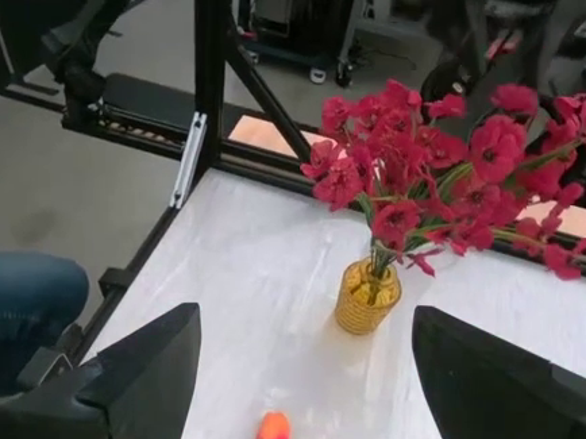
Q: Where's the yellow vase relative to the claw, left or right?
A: right
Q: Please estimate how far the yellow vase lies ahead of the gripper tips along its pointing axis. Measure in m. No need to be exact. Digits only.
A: 0.37
